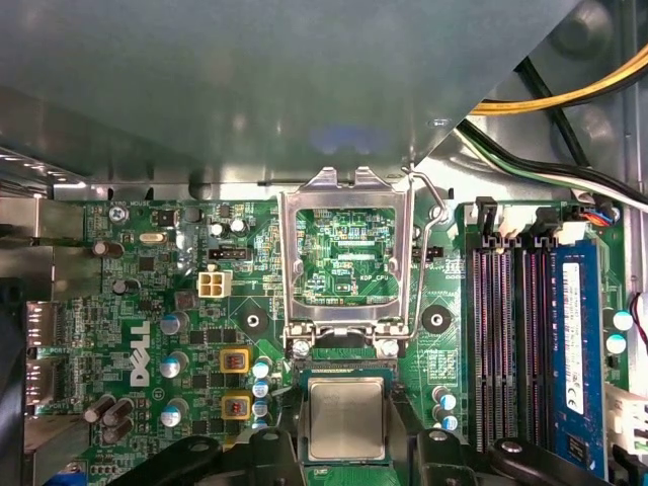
Query: Check whether the distance from the camera to the blue memory module at (x=571, y=343) is below 10 cm. Write 1 for yes and 0 for no.
Result: 0
Query: Relative to the camera, is the cpu at (x=345, y=417) nearer than the surface at (x=491, y=463)? Write 1 for yes and 0 for no.
Result: 0
Query: Give me the depth of the green motherboard at (x=153, y=303). Use a full sentence.
Result: Judging by eye, the green motherboard at (x=153, y=303) is 16.5 cm from the camera.
Query: Depth estimate for the grey metal panel at (x=253, y=81), please. Use a full sentence.
Result: Judging by eye, the grey metal panel at (x=253, y=81) is 7.8 cm from the camera.
Query: How far into the scene is the surface at (x=462, y=384), counting from the camera? Use a full sentence.
Result: In this image, the depth of the surface at (x=462, y=384) is roughly 16.5 cm.
